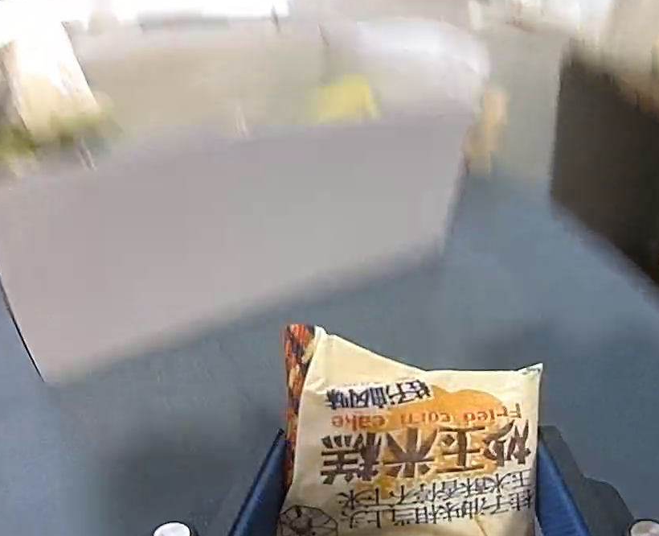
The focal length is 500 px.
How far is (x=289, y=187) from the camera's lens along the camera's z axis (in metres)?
0.257

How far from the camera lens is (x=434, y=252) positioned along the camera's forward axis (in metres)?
0.362

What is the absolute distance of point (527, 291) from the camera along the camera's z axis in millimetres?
351

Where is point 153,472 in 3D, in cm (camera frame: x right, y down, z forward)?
(-8.8, 9.5, 21.4)

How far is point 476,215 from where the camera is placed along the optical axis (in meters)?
0.433

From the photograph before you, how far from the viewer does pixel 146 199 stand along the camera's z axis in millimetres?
216

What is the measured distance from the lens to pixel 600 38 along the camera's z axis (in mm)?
678

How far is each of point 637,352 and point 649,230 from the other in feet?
3.638

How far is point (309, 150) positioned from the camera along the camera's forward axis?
9.81 inches

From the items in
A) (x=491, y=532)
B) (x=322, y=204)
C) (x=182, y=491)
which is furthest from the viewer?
(x=322, y=204)

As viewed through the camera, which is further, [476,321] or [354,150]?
[476,321]

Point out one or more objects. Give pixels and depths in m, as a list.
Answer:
- blue table (98, 476): 0.207 m
- cream fried corn cake packet (411, 459): 0.108 m

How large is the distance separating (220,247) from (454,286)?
173 mm

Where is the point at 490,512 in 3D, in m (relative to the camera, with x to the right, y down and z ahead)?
(0.037, 0.058, 0.102)

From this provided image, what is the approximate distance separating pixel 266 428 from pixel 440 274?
0.587 ft

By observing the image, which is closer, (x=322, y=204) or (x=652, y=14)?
(x=322, y=204)

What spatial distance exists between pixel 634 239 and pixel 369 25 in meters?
1.033

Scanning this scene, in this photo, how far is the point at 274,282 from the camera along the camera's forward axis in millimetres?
293
